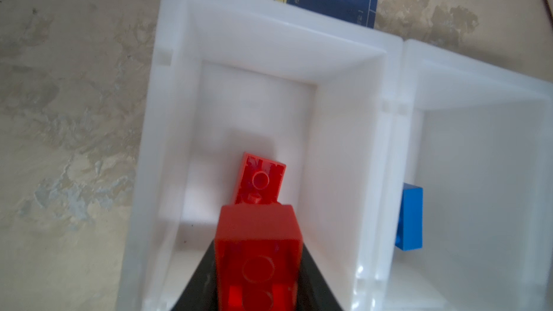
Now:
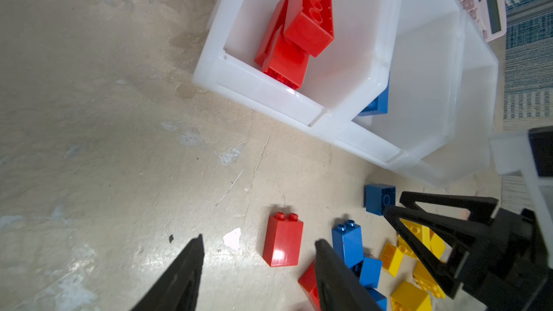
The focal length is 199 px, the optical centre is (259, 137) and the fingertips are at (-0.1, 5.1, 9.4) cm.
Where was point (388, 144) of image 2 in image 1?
[426, 302]
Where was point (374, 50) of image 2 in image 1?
[357, 273]
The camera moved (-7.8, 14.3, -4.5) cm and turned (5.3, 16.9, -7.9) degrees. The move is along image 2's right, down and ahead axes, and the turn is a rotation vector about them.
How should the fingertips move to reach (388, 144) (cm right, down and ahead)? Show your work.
Same point in image 1: (426, 302)
Lens distortion: small
With the camera's turn undone = (426, 302) rotated by (-5.3, -16.9, 7.9) degrees = (331, 321)
Disparity in y = 321 − 144 = 177 px
Pixels from centre = 321 − 137 = 184 px
Depth = (focal length × move down − pixels from centre × move ahead) / disparity = (199 × 14.3 − 184 × (-4.5)) / 177 = (2845.7 − (-828)) / 177 = 3673.7 / 177 = 20.8 cm
Right of the camera = (x − centre x) × depth / focal length = (388 − 259) × 20.8 / 199 = 13.5 cm
Down from the camera = (y − centre y) × depth / focal length = (144 − 137) × 20.8 / 199 = 0.7 cm
From the fingertips = (right, down, depth) − fingertips = (13.5, 0.7, 20.8) − (-0.1, 5.1, 9.4) = (13.6, -4.4, 11.4) cm
Would the fingertips close on that exact spot? no
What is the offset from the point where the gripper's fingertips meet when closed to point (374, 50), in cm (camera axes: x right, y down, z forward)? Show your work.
Same point in image 1: (357, 273)
Lens distortion: small
With the camera's turn undone = (357, 273) rotated by (-5.3, -16.9, 7.9) degrees = (276, 297)
Disparity in y = 297 − 50 = 247 px
Pixels from centre = 297 − 137 = 160 px
Depth = (focal length × move down − pixels from centre × move ahead) / disparity = (199 × 14.3 − 160 × (-4.5)) / 247 = (2845.7 − (-720)) / 247 = 3565.7 / 247 = 14.4 cm
Right of the camera ≈ 8.3 cm
Down from the camera ≈ -6.0 cm
From the fingertips = (right, down, depth) − fingertips = (8.3, -6.0, 14.4) − (-0.1, 5.1, 9.4) = (8.4, -11.1, 5.0) cm
Would the fingertips close on that exact spot? no
